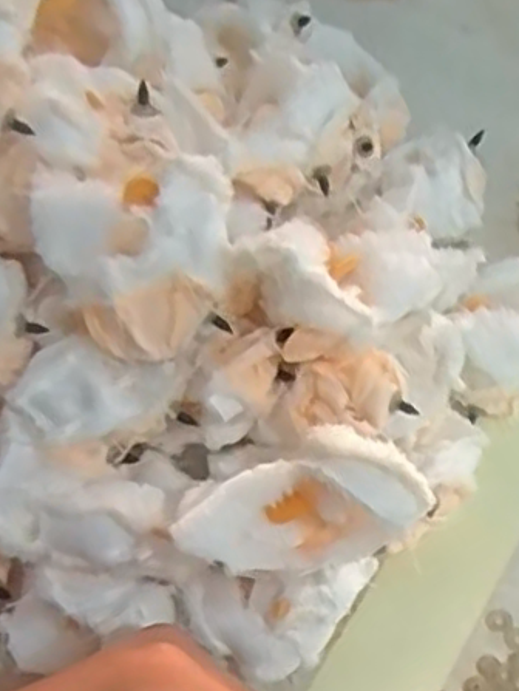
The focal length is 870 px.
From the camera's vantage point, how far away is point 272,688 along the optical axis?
0.310 metres

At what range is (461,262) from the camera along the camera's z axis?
1.150 feet

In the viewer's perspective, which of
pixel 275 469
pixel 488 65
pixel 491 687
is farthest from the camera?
pixel 488 65

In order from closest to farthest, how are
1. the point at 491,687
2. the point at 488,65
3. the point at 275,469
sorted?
the point at 275,469, the point at 491,687, the point at 488,65

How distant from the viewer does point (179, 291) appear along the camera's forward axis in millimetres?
305

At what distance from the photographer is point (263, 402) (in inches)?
12.49

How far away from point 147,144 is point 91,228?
47 millimetres

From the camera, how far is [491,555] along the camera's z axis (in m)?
0.340

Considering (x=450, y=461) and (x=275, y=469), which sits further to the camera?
(x=450, y=461)

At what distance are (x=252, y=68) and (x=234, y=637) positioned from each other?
21.8 centimetres

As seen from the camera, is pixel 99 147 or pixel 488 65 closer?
pixel 99 147

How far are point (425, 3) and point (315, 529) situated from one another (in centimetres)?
31.5

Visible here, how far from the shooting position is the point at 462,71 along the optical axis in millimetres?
464

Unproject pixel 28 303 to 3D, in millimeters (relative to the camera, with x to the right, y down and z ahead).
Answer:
(-80, -13, 317)

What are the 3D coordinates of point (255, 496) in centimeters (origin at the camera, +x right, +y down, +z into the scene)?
(-0.1, 4.9, 27.9)

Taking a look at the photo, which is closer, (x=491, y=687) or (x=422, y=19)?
(x=491, y=687)

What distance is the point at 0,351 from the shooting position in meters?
0.306

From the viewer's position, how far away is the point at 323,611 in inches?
11.78

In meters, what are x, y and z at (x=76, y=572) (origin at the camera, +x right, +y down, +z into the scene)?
(-0.064, 0.080, 0.300)

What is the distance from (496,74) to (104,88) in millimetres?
225

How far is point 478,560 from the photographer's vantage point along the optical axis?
0.339 m

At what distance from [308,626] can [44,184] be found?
174 millimetres

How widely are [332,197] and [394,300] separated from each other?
8.3cm
